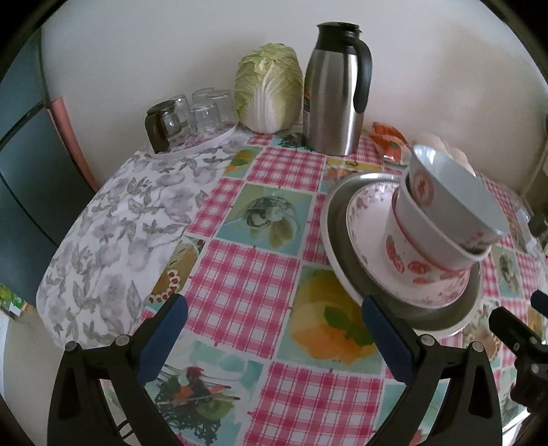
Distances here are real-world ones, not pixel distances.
Distance, pixel (x=376, y=281) to pixel (x=252, y=269)? Answer: 14.4 centimeters.
What's the distance to pixel (x=299, y=375) from the camera position? Answer: 17.5 centimeters.
For this image, determine the depth of pixel (x=193, y=120). Answer: 40.2 centimeters.
From the camera, how far is pixel (x=201, y=121)? Answer: 40.6 centimeters.
depth check: pixel (x=421, y=289) beyond pixel (x=252, y=269)? Write 1 for yes and 0 for no. Answer: 0
Camera distance of pixel (x=376, y=281)? Answer: 17.0 centimeters.
